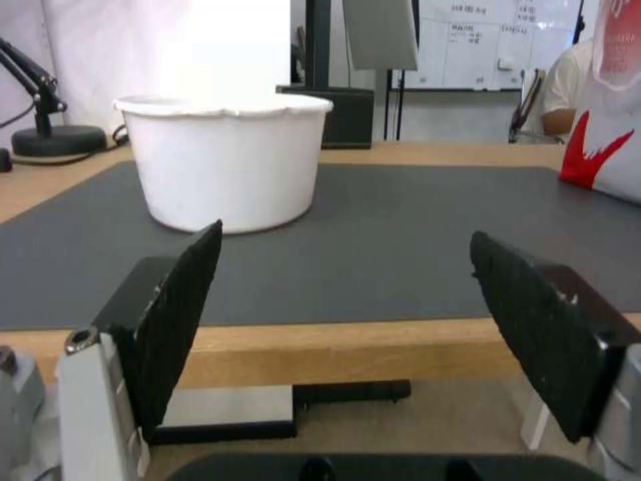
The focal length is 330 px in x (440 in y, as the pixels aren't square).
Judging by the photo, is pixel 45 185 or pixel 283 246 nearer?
pixel 283 246

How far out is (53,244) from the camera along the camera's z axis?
0.970 feet

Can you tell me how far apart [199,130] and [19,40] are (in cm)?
71.7

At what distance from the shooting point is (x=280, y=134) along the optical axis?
0.303 meters

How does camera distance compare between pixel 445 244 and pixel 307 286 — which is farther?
pixel 445 244

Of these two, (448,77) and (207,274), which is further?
(448,77)

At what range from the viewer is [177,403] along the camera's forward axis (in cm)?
110.4

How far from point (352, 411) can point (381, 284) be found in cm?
107.3

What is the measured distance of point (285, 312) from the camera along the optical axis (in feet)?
0.774

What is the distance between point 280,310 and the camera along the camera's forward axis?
0.237 metres

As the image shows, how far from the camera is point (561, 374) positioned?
0.082m

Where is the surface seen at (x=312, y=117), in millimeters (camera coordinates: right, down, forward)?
(-7, -92, 326)

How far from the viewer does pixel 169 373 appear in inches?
3.66

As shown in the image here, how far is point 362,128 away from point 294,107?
0.435m

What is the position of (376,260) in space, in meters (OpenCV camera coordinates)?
(0.053, 0.014, 0.298)

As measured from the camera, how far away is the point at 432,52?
272.1 centimetres

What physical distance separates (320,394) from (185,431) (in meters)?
0.487

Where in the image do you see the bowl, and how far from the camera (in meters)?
(224, 161), 0.293 meters
